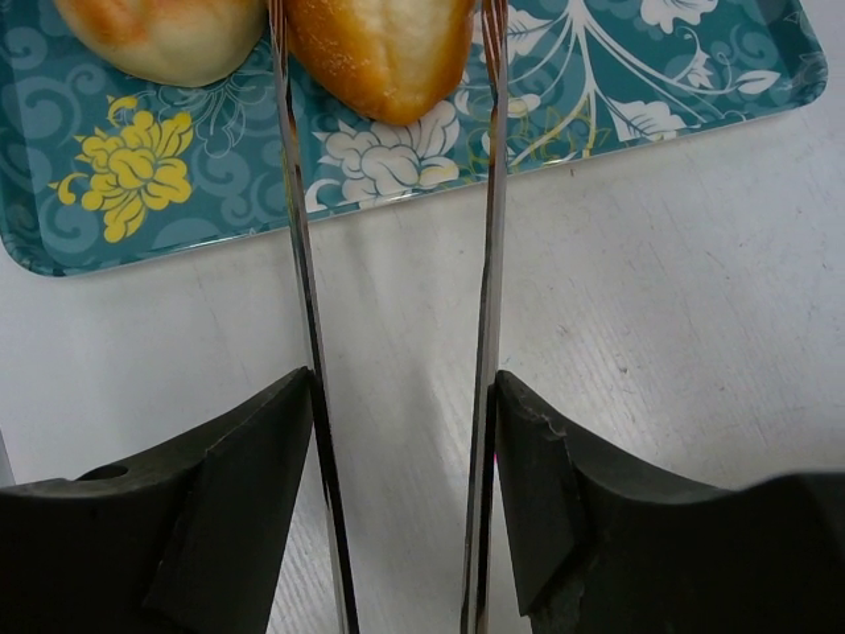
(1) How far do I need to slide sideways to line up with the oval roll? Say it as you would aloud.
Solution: Left by one centimetre
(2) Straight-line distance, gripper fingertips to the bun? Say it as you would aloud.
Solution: Seventeen centimetres
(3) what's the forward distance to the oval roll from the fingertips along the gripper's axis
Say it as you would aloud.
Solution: Twelve centimetres
